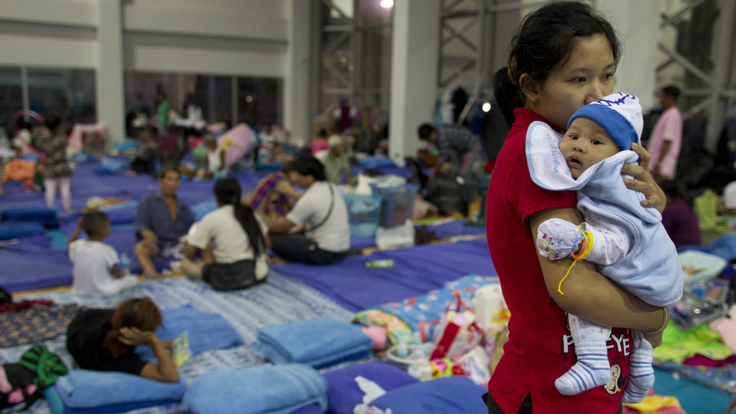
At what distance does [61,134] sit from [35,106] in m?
7.65

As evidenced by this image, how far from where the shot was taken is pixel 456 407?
7.55 feet

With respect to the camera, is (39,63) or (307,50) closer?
(39,63)

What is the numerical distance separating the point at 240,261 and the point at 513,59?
3527 mm

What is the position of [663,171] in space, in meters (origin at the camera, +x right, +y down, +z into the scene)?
(3.19, -0.38, 6.18)

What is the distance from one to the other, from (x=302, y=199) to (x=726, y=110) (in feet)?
22.5

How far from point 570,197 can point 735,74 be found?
8.99 meters

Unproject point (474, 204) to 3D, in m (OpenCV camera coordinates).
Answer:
(1.25, -0.03, 6.69)

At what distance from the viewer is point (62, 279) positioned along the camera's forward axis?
441 cm

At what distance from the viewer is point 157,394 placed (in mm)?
2645

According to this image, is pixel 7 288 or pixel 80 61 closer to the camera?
pixel 7 288

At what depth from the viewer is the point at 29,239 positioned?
5438 millimetres

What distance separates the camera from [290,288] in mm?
4387

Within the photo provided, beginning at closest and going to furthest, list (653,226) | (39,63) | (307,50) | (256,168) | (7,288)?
(653,226), (7,288), (256,168), (39,63), (307,50)

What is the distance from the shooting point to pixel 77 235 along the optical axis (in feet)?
15.0

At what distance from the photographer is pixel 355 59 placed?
579 inches

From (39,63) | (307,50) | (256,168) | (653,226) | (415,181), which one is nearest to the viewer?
(653,226)

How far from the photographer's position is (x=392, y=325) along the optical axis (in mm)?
3490

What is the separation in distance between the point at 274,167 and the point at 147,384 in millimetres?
8116

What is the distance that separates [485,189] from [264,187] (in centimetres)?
259

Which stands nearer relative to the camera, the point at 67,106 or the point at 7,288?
the point at 7,288

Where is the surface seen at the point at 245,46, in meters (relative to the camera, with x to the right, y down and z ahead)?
(-3.22, -4.22, 15.10)

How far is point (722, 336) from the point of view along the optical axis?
328 centimetres
